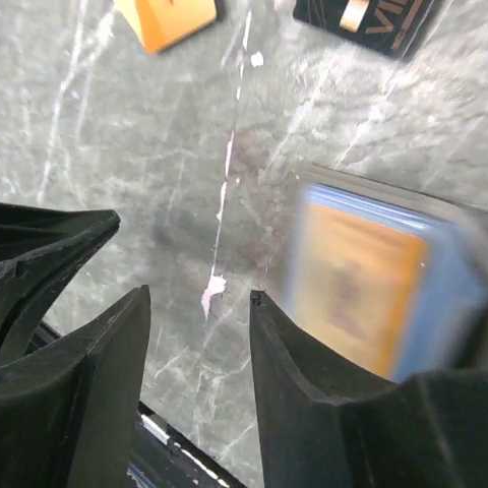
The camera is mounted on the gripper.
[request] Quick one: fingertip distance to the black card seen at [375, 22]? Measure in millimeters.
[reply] 127mm
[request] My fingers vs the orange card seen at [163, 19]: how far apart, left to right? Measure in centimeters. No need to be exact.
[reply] left: 2cm
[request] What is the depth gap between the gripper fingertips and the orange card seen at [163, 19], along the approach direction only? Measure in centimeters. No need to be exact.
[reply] 17cm
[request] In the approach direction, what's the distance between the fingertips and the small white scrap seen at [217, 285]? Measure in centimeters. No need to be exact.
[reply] 7cm
